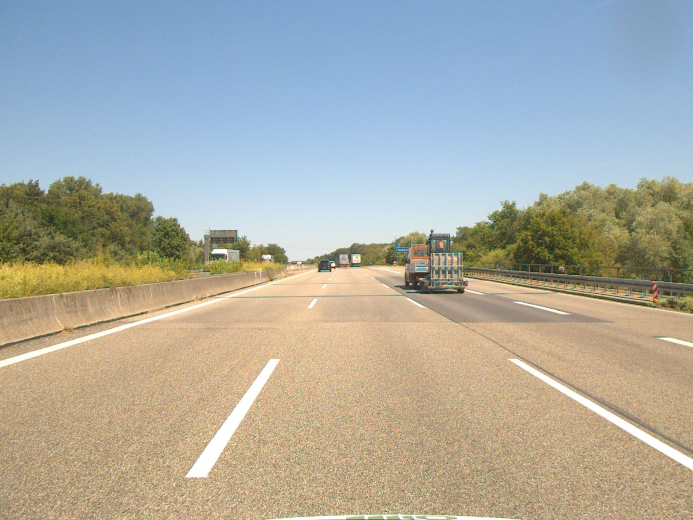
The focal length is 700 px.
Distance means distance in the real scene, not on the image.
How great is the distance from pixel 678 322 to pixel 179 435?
1470 cm

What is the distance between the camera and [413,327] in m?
16.1

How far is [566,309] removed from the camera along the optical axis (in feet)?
71.8

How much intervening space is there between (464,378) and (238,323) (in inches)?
358

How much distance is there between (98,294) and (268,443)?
42.2ft

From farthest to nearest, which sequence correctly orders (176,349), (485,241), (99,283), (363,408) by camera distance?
(485,241) > (99,283) > (176,349) > (363,408)

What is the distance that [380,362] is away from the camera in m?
10.6

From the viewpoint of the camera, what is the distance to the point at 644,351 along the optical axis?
11852mm

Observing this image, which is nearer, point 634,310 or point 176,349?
point 176,349

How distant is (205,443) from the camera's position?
5947 mm

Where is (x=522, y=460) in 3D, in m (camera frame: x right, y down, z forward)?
(1.38, 1.50, 5.48)

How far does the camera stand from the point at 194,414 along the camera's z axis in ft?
23.2

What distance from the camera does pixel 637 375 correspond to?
945 centimetres

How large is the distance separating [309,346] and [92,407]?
5.59 meters

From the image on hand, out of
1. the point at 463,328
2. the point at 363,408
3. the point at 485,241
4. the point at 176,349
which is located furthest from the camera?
the point at 485,241

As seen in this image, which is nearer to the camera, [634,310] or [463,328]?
[463,328]

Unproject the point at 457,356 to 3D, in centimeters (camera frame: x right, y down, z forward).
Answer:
(182, 150, 1139)

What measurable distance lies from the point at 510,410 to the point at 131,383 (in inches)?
186

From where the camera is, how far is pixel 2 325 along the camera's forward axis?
496 inches

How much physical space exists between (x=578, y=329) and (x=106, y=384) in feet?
34.4

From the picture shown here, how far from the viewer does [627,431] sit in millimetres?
6363

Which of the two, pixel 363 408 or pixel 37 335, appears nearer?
pixel 363 408

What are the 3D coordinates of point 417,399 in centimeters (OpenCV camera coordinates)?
(80, 149, 782)
